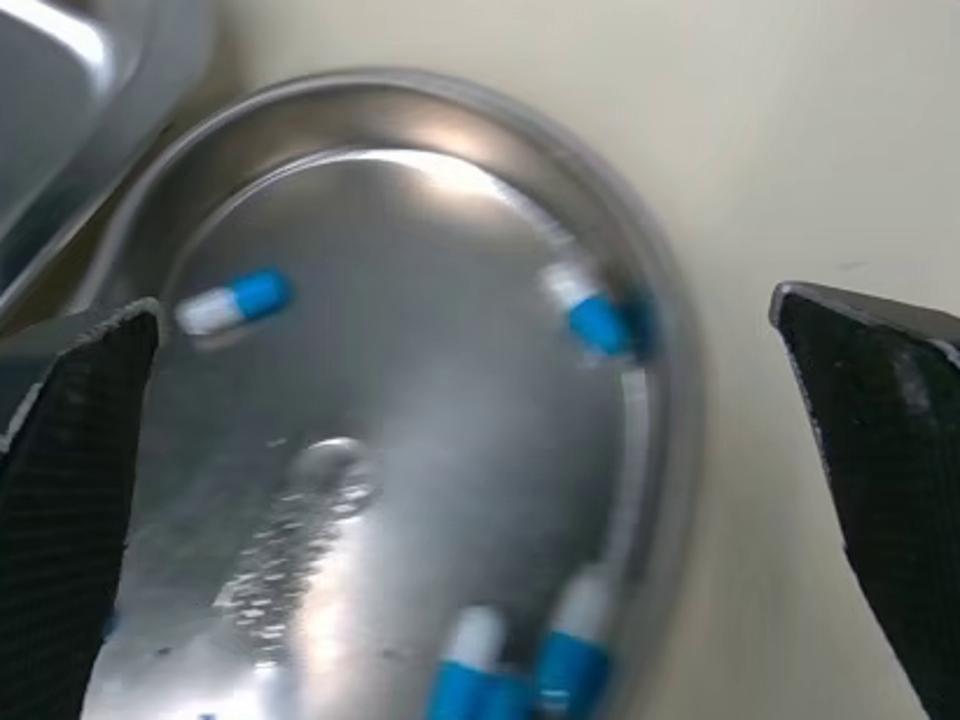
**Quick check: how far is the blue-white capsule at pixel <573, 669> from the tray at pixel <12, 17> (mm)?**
187

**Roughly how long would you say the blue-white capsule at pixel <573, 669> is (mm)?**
22

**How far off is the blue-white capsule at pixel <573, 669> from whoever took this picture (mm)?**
141

